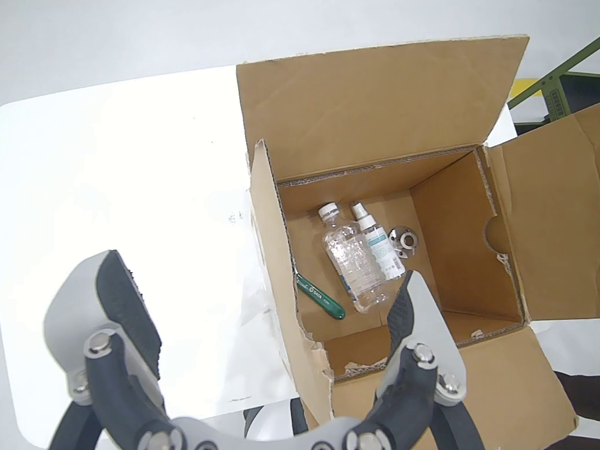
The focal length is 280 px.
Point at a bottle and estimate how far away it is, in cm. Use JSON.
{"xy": [359, 270], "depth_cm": 43.5}
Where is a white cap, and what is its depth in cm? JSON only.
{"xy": [330, 209], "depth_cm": 44.9}
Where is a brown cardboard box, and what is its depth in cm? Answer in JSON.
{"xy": [526, 228], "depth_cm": 32.0}
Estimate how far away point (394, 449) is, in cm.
6.2
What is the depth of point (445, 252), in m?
0.445
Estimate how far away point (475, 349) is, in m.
0.315
